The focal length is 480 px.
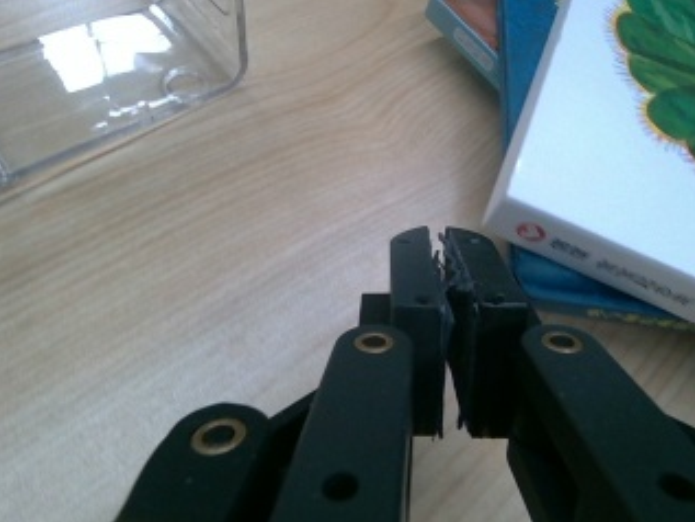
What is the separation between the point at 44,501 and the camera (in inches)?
4.28

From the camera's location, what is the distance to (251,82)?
0.166 m

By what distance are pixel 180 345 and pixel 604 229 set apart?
0.347 ft

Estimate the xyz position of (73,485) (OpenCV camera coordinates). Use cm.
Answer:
(-6.0, 5.0, 11.0)

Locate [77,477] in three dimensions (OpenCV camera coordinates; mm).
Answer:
(-60, 48, 111)

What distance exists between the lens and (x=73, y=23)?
169 millimetres

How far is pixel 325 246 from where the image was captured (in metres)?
0.141

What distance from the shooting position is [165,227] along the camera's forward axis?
140 mm

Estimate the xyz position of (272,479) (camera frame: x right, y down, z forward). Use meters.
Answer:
(-0.010, 0.028, 0.063)

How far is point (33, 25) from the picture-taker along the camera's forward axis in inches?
6.57

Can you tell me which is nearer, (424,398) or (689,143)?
(424,398)

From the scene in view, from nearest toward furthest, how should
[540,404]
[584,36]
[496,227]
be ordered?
1. [540,404]
2. [496,227]
3. [584,36]

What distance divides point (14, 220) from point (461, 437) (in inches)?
5.23

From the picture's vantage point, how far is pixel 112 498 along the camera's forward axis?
110 mm

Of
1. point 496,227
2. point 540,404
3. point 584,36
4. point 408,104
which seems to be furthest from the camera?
point 408,104

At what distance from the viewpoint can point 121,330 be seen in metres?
0.126

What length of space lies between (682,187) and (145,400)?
139mm

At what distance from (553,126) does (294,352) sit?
0.086 meters

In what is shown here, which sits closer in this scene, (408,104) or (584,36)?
(584,36)

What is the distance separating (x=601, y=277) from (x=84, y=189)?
14.1 cm

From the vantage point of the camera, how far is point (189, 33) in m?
0.173

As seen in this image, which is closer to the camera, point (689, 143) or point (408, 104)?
point (689, 143)

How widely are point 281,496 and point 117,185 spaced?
0.121 metres
